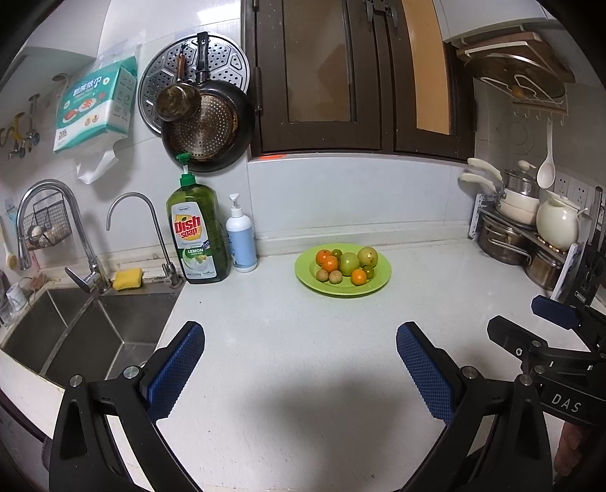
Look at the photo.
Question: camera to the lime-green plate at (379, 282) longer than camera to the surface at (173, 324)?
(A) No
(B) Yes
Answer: (B)

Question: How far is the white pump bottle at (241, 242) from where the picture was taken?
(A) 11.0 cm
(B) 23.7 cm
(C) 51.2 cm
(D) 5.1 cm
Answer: (C)

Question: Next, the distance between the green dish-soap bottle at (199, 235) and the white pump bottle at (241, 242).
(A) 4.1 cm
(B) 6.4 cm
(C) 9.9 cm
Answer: (C)

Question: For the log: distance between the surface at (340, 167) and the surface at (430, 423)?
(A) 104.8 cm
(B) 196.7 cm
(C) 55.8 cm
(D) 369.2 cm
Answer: (C)

